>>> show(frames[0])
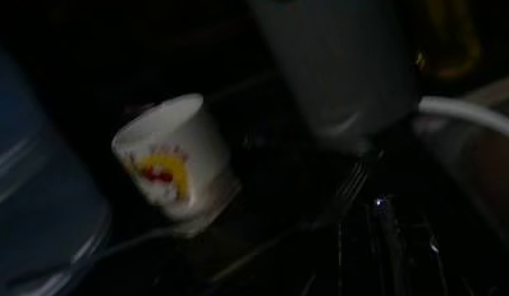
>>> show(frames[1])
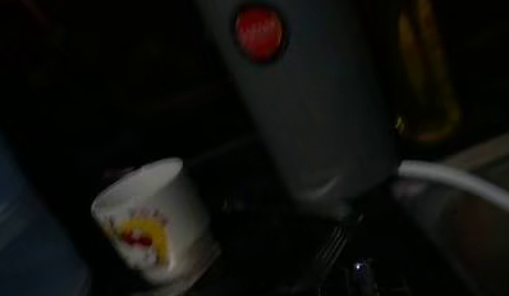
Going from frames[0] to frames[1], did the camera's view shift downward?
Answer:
no
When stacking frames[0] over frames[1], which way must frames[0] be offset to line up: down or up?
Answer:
down
